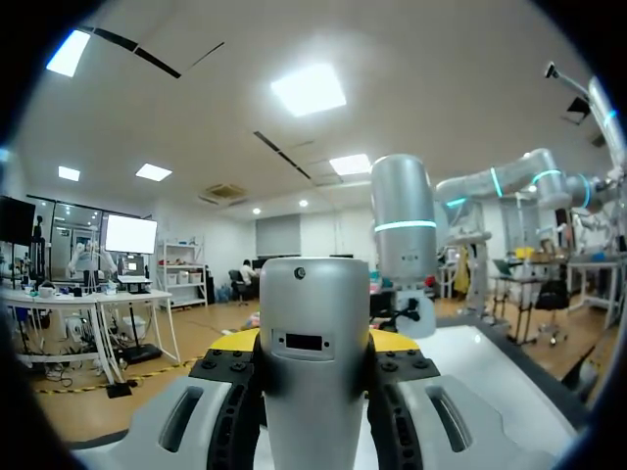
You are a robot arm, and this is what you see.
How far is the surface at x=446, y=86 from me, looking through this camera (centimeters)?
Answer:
137cm
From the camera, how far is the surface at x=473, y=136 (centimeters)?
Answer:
209cm
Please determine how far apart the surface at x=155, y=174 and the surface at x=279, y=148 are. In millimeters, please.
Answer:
2354mm
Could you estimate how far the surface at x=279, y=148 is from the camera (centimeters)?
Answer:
273cm
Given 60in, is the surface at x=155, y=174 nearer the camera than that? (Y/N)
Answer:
N
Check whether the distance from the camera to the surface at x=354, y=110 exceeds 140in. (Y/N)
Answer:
N
